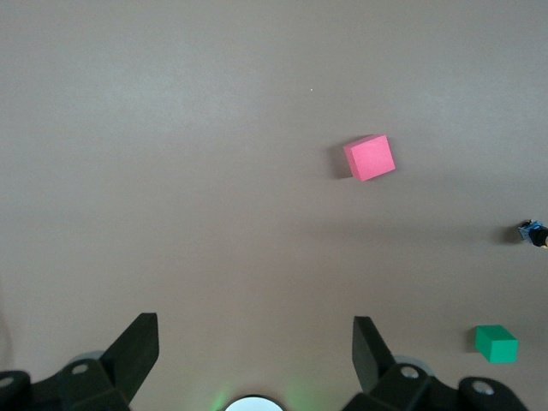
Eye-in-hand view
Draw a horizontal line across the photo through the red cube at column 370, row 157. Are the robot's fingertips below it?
Yes.
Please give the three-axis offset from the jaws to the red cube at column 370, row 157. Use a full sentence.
The hand-frame displacement from the fingertips to the red cube at column 370, row 157 is 16.2 centimetres right, 11.2 centimetres up and 38.7 centimetres forward.
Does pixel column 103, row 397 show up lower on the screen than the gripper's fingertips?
Yes.
